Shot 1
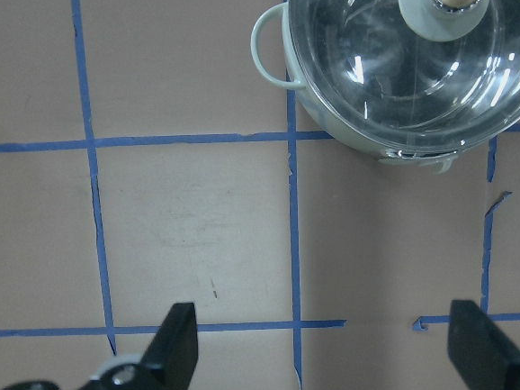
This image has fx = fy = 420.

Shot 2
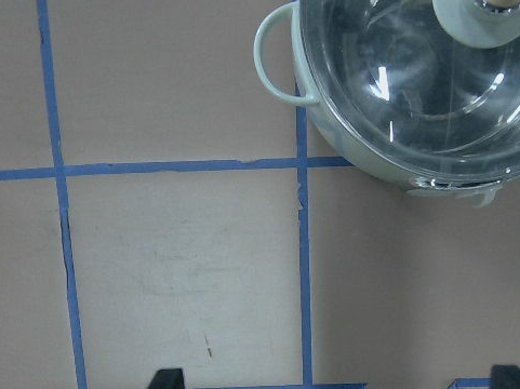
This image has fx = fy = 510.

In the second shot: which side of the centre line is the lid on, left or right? Right
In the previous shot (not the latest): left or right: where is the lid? Right
